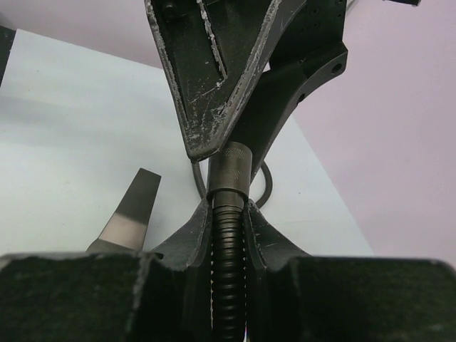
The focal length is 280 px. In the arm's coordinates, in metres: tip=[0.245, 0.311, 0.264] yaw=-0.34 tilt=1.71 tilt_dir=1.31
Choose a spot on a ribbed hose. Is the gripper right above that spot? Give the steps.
Ribbed hose: pixel (229, 276)
Where the gripper would land: (229, 204)
Gap right in the picture ≈ -0.008 m
Gap up in the picture ≈ -0.049 m
Picture right, in the arm's axes = (cos(yaw), sin(yaw)) = (cos(-0.34), sin(-0.34)) = (0.943, -0.333)
Picture up, in the arm's axes = (-sin(yaw), cos(yaw)) = (0.333, 0.943)
Move = gap right · picture right + gap up · picture up = -0.008 · (0.943, -0.333) + (-0.049) · (0.333, 0.943) = (-0.024, -0.044) m
Goal = tip + move = (0.245, 0.311) + (-0.024, -0.044) = (0.221, 0.267) m
Distance to move = √((-0.024)² + (-0.044)²) = 0.050 m
Lined up (within 0.02 m)? 0.050 ≥ 0.02, so no
